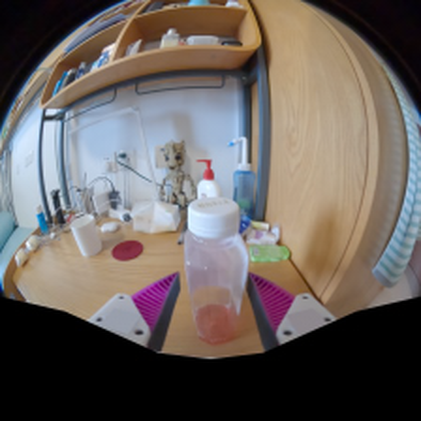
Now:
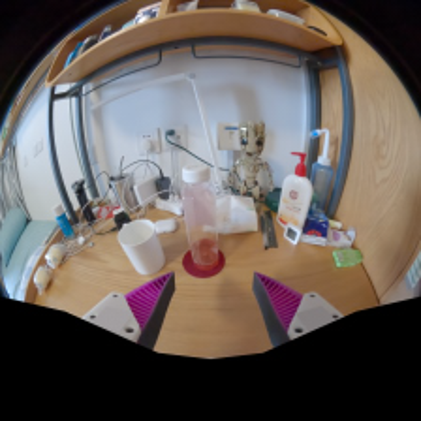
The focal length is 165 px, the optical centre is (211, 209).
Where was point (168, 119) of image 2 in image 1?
[122, 144]
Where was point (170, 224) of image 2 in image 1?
[112, 225]
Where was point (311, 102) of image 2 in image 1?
[241, 118]
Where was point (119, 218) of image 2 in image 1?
hidden
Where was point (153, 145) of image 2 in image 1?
[110, 166]
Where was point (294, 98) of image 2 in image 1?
[226, 117]
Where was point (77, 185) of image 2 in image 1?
[54, 192]
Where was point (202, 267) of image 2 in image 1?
[125, 254]
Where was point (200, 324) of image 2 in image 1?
[107, 289]
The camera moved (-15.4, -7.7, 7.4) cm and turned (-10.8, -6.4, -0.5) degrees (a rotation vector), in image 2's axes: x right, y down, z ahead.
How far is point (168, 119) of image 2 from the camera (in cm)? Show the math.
In image 1: (122, 144)
Lens distortion: too large to triangulate
Depth by eye ~ 45.3 cm
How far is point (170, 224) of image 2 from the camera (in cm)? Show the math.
In image 1: (112, 225)
Lens distortion: too large to triangulate
Depth by eye ~ 40.6 cm
